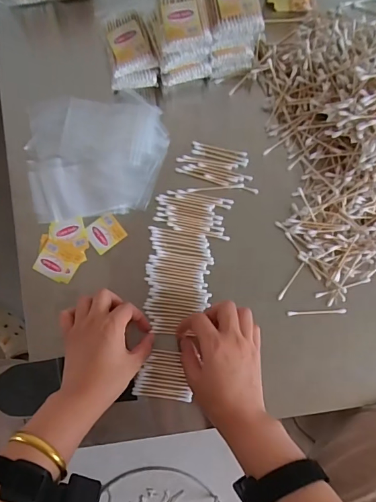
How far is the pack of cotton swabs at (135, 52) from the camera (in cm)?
50.0
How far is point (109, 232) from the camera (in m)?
0.512
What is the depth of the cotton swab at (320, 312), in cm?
50.3
